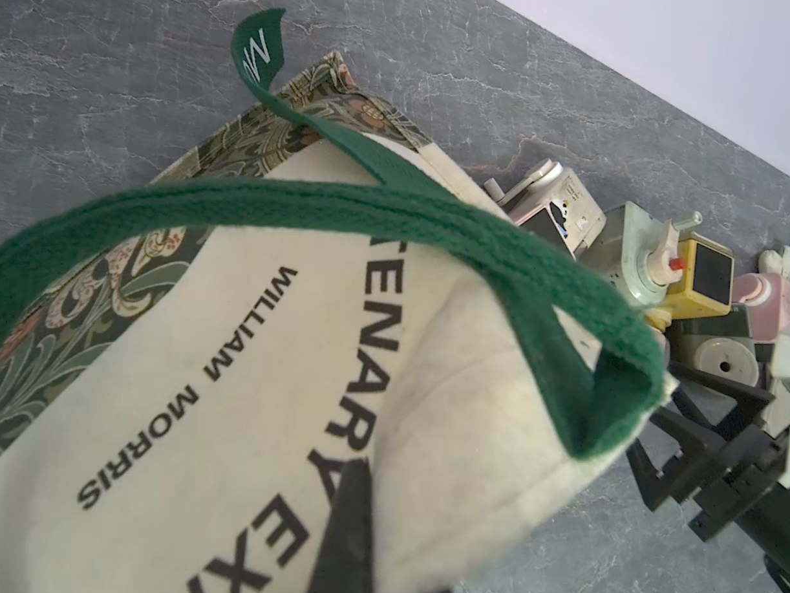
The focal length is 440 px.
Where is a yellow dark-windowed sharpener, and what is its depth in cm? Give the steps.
Pixel: (699, 298)
Edges: (693, 317), (713, 241)
Apparent size = √((713 - 693)² + (317 - 241)²) = 79 px
Real size ≈ 6.6 cm
Distance from the camera = focal length × real size / apparent size = 440 × 6.6 / 79 = 36.8 cm
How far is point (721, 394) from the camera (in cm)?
34.5
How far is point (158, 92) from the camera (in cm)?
31.8
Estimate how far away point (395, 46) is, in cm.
40.1
